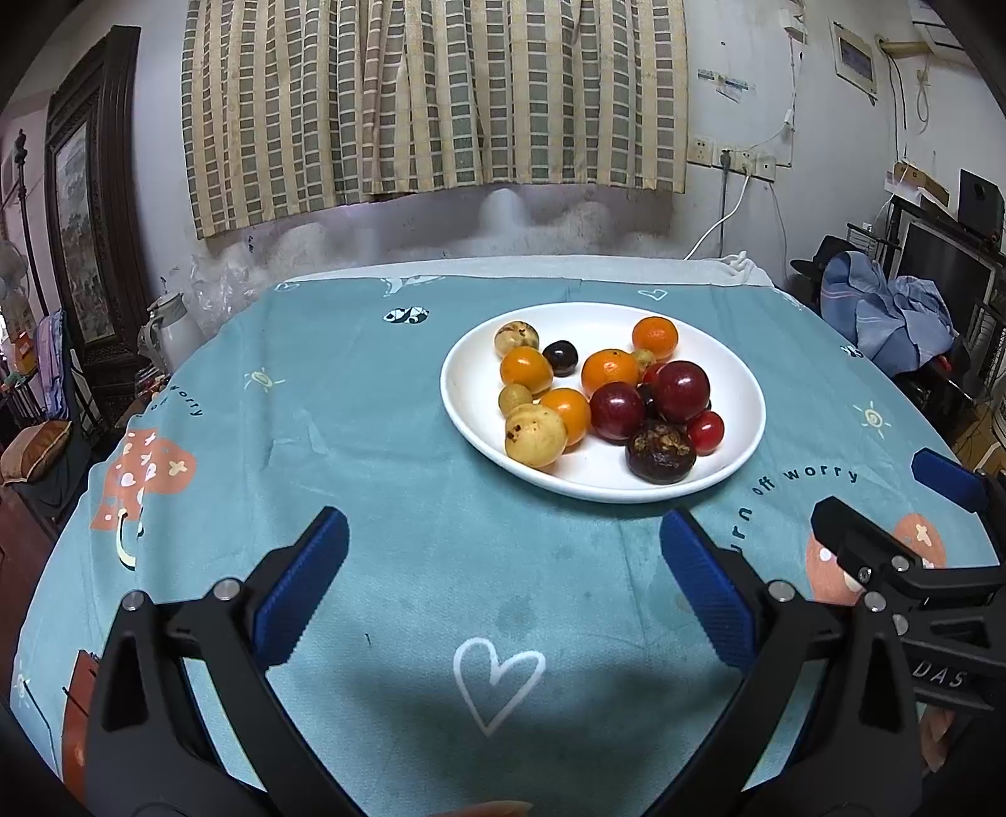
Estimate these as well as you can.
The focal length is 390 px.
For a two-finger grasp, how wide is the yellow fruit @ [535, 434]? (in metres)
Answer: Around 0.033 m, I'd say.
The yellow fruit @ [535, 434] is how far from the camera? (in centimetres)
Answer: 20.8 cm from the camera.
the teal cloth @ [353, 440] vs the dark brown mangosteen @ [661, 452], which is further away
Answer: It would be the teal cloth.
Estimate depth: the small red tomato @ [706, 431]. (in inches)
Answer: Looks like 9.2 in.
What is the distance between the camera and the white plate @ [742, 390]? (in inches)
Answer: 10.8 in, roughly.
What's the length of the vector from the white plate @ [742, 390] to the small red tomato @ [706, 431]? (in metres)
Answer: approx 0.078 m
